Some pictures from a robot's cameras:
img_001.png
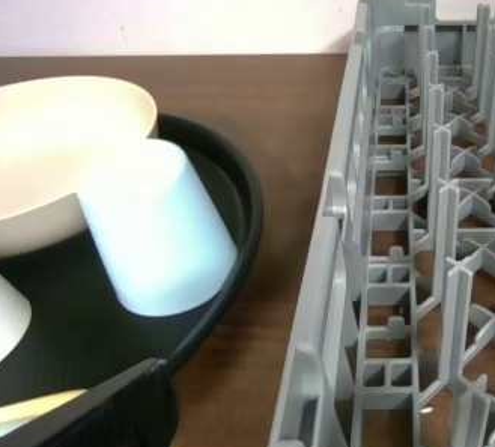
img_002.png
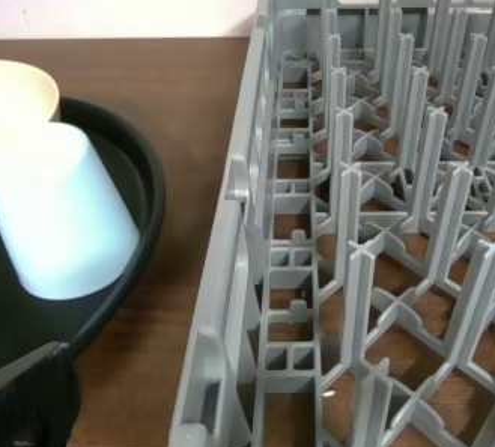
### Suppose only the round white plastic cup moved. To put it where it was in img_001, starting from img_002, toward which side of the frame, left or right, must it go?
Right.

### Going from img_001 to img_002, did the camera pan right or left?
Right.

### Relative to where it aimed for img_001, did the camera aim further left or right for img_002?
Right.

